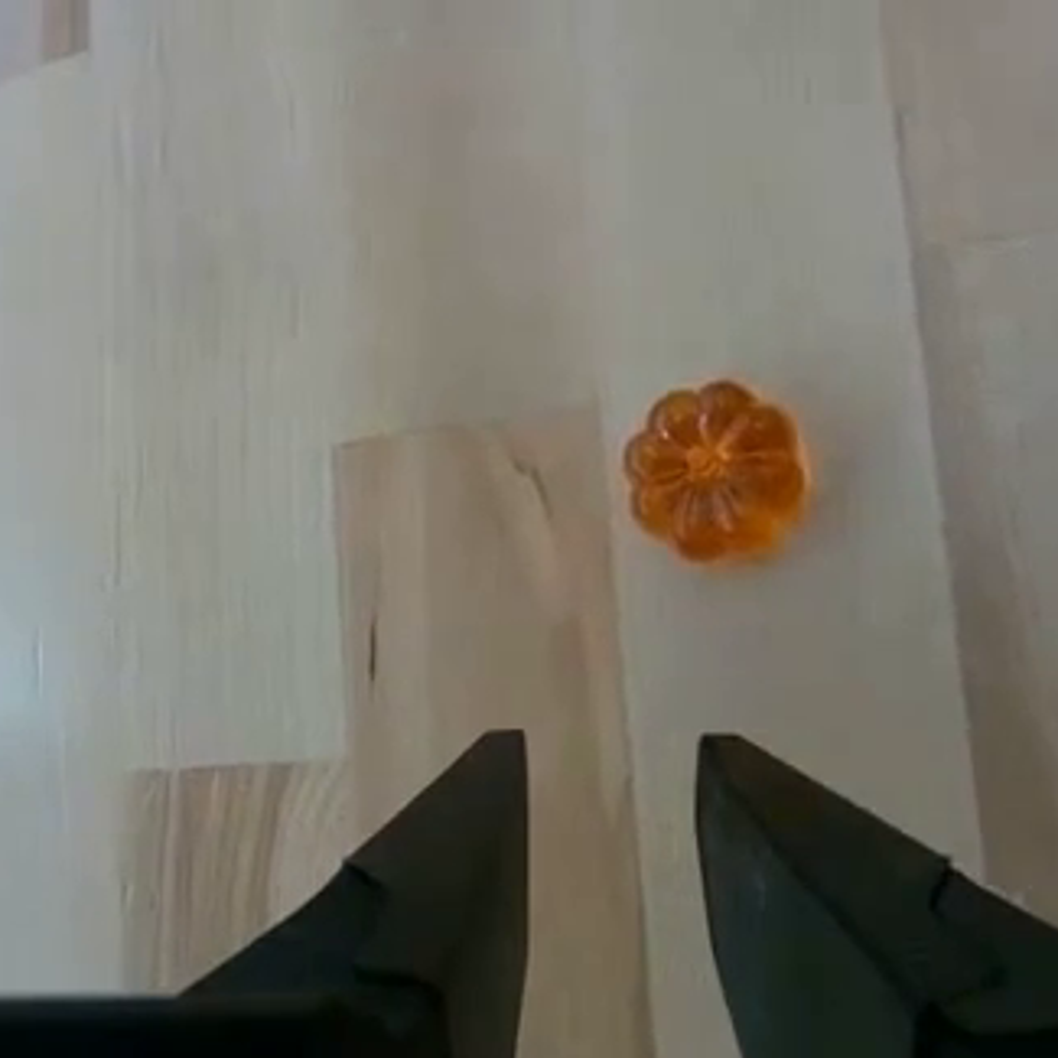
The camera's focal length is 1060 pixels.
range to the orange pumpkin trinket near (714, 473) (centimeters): 13.6
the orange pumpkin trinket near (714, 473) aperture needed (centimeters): 2.3
